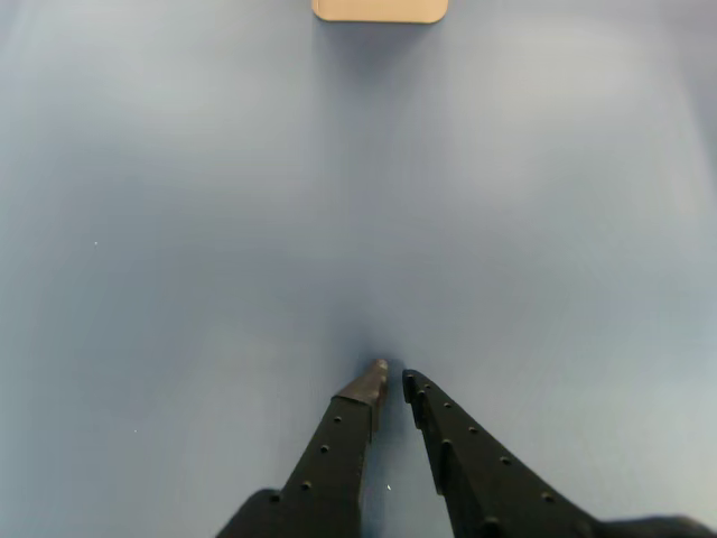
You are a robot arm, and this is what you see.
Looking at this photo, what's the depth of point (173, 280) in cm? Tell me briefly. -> Depth: 13.0 centimeters.
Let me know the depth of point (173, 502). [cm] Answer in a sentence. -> Its depth is about 12.5 centimeters.
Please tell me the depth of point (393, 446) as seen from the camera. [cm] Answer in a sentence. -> I'd say 12.6 centimeters.
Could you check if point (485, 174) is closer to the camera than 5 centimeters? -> no
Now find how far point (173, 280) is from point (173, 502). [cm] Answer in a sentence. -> It's about 10.2 centimeters.
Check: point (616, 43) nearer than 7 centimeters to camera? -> no
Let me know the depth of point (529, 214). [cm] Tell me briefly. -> 13.1 centimeters, roughly.
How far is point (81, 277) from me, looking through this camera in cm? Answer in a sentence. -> The depth is 13.0 centimeters.
